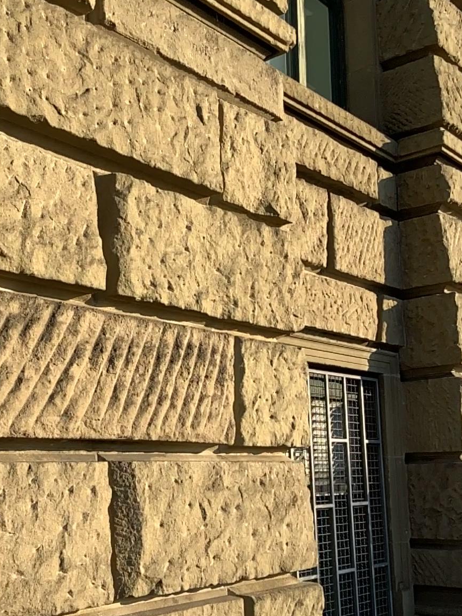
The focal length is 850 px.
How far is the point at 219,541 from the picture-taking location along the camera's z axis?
121 inches

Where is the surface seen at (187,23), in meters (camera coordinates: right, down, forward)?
(-0.18, -1.18, 3.57)

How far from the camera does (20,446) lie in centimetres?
247

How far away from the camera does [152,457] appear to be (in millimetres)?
2890

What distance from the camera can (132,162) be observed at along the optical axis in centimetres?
307

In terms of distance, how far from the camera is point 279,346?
11.9 feet

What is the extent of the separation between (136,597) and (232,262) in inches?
54.4

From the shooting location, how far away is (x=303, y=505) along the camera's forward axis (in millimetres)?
3523

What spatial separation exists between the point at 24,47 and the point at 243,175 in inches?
48.4

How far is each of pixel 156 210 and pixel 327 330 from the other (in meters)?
1.80

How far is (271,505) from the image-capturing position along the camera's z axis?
332 centimetres

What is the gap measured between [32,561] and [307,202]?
8.85 feet

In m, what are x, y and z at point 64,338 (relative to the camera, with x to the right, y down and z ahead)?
(-0.52, 0.09, 2.60)

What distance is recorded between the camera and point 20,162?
2.61 m

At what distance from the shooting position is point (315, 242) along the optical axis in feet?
15.1

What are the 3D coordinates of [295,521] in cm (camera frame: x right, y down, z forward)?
(26, 87, 345)
